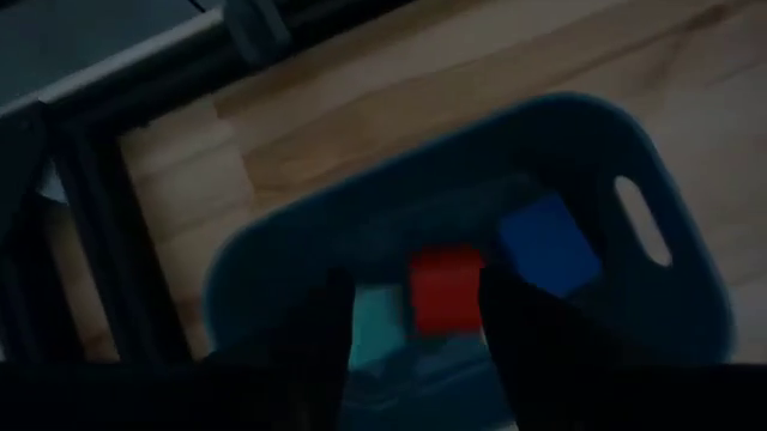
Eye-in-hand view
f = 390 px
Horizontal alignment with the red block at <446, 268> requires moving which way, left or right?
Right
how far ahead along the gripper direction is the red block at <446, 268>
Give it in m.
0.042m
